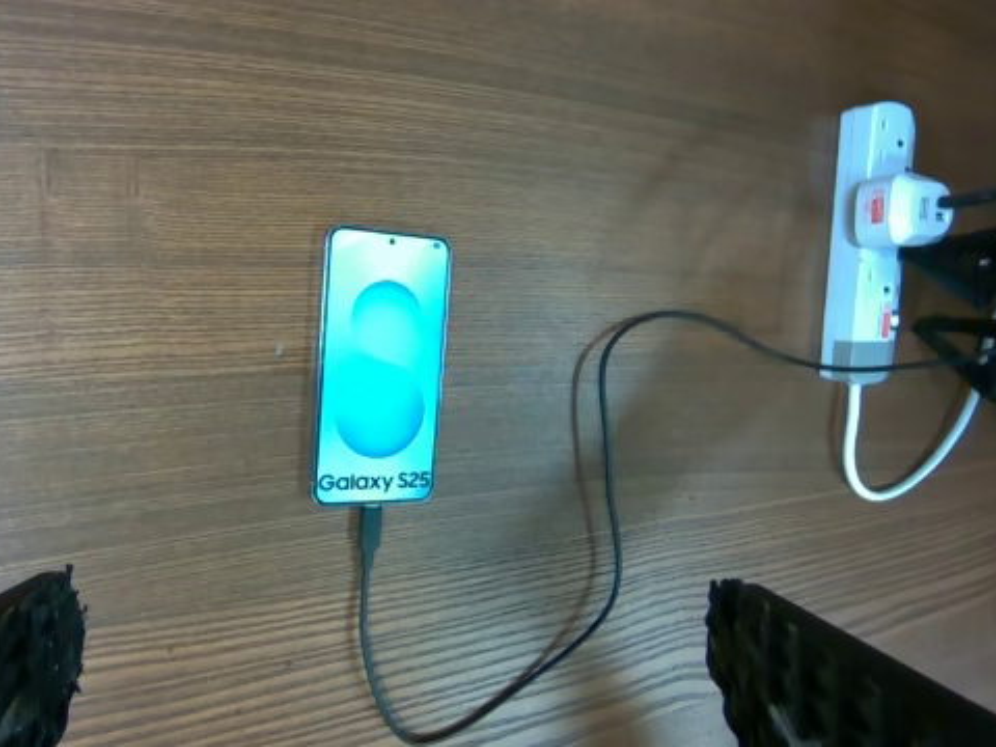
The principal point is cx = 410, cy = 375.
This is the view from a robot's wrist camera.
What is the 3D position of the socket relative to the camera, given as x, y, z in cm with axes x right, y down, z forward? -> (33.8, -4.6, 49.9)
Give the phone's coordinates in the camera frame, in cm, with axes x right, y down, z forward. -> (-1.2, -5.7, 35.5)
